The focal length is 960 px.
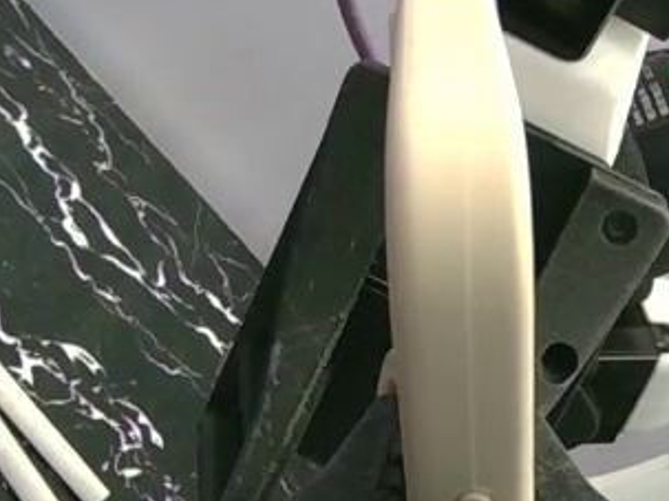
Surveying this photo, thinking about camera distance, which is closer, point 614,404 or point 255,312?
point 255,312

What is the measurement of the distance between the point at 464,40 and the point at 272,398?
114 mm

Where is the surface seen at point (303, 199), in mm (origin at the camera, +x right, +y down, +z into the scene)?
(-6, -11, 209)

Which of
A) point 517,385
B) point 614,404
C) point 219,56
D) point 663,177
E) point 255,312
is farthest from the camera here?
point 219,56

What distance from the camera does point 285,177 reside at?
0.76 m

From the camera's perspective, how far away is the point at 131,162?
68.8 centimetres

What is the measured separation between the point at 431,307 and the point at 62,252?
52.6 cm

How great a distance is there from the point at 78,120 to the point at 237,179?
133mm

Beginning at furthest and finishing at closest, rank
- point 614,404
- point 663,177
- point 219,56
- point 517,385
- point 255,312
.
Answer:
1. point 219,56
2. point 614,404
3. point 663,177
4. point 255,312
5. point 517,385

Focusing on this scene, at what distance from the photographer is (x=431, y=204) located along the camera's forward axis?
0.08 m

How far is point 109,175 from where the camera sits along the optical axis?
2.156 feet

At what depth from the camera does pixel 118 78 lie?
72.6 cm

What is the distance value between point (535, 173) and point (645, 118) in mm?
87

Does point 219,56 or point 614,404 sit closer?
point 614,404

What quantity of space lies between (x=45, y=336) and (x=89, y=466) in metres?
0.08

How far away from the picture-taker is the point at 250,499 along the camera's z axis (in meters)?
0.18

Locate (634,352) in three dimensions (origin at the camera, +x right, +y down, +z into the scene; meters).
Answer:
(0.111, 0.037, 0.340)

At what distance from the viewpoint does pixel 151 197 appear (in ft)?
2.23

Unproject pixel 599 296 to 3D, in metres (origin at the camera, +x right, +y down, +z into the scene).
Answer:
(0.058, 0.010, 0.204)

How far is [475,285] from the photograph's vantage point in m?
0.08

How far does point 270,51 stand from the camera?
28.30 inches

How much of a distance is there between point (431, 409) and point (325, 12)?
0.64 metres
